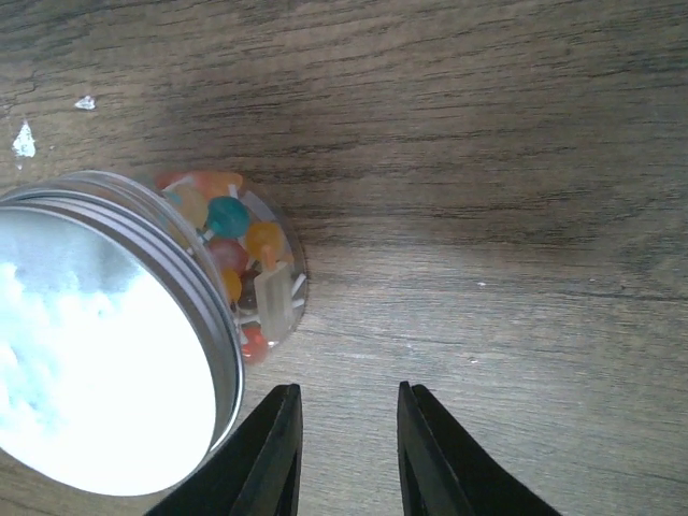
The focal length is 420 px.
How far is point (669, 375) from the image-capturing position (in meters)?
0.127

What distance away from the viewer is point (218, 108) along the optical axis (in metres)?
0.154

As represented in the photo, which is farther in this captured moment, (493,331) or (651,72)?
(493,331)

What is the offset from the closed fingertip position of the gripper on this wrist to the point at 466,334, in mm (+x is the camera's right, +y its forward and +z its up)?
(41, 50, 8)

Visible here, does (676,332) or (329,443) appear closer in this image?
(676,332)

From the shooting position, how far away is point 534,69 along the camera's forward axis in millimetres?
120

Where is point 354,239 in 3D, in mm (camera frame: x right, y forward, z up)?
(4, 149, 7)

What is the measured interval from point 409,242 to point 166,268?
8.1cm

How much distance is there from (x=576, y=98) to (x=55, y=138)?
203 millimetres

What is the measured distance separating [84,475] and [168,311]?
0.061 m

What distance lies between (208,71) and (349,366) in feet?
0.400

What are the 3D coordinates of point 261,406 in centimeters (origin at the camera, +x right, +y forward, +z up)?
(-1.5, 7.9, -2.8)

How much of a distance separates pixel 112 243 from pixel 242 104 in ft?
0.271

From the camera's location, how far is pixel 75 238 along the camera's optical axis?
0.293 ft

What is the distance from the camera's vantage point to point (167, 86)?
0.159 metres

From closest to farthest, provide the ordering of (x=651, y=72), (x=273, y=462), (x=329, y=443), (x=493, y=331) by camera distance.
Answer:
1. (x=273, y=462)
2. (x=651, y=72)
3. (x=493, y=331)
4. (x=329, y=443)

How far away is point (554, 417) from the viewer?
142 mm

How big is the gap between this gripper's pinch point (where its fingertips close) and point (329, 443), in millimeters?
90

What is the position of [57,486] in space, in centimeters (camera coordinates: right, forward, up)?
(-16.7, 24.4, -13.4)

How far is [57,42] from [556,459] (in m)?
0.250

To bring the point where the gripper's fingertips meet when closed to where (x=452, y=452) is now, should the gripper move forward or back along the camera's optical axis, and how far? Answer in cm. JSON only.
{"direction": "back", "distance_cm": 3.2}

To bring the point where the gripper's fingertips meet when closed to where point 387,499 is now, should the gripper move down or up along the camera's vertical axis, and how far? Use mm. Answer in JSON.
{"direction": "down", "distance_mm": 65}

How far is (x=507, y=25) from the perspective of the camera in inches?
4.69

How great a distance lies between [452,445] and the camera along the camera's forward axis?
6.5 centimetres

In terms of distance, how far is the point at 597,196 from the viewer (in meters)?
0.122

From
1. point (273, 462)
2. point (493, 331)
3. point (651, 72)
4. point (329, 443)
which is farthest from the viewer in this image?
point (329, 443)
